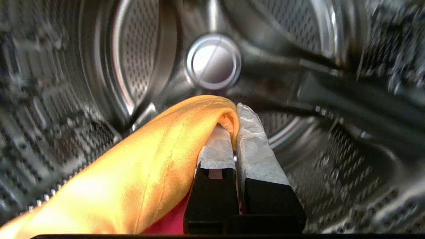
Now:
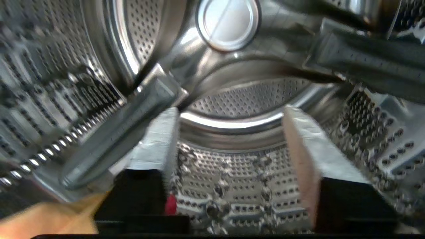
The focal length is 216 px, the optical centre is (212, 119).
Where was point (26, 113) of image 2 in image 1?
[26, 161]
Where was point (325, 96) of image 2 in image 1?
[307, 130]
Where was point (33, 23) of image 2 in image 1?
[37, 78]
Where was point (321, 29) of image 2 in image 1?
[299, 71]
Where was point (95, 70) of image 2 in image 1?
[92, 113]
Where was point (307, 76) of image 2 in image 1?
[290, 112]
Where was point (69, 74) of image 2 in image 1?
[68, 120]
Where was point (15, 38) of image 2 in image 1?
[19, 94]
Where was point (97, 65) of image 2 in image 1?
[94, 107]
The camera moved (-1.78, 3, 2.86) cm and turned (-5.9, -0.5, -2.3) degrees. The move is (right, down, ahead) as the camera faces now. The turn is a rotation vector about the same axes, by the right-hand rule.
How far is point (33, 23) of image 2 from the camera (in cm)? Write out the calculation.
Same point in image 1: (37, 78)
Lens distortion: small
Corrected for the turn = (37, 78) rotated by (5.9, 0.5, 2.3) degrees = (38, 48)
Parallax in y = 48 − 23 = 25 px
Pixels from centre = 48 − 119 = -71 px
Depth = (focal length × move down − pixels from centre × move ahead) / parallax = (216 × 3 − (-71) × 2.86) / 25 = (648 − (-203.06)) / 25 = 851.06 / 25 = 34.0 cm
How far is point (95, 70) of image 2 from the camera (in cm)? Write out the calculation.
Same point in image 1: (92, 113)
Lens distortion: small
Corrected for the turn = (92, 113) rotated by (5.9, 0.5, 2.3) degrees = (94, 86)
Parallax in y = 86 − 70 = 16 px
Pixels from centre = 86 − 119 = -33 px
Depth = (focal length × move down − pixels from centre × move ahead) / parallax = (216 × 3 − (-33) × 2.86) / 16 = (648 − (-94.38)) / 16 = 742.38 / 16 = 46.4 cm
